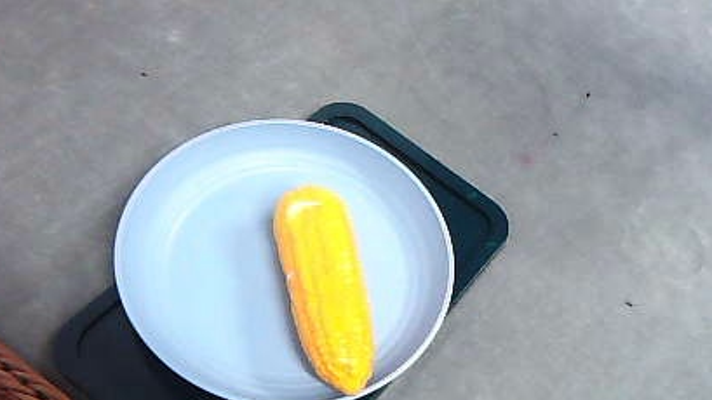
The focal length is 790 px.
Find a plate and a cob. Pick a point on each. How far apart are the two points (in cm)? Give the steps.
Plate: at (199, 272), depth ≈ 49.8 cm
Cob: at (324, 287), depth ≈ 46.8 cm
Offset across the image ≈ 8.5 cm
Depth offset = 49.8 - 46.8 = 3.0 cm
Straight-line distance = sqrt(offset across the image^2 + depth offset^2) = sqrt(8.5^2 + 3.0^2) = 9.0 cm
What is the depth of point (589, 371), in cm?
52.8
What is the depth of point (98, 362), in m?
0.458
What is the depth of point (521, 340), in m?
0.529
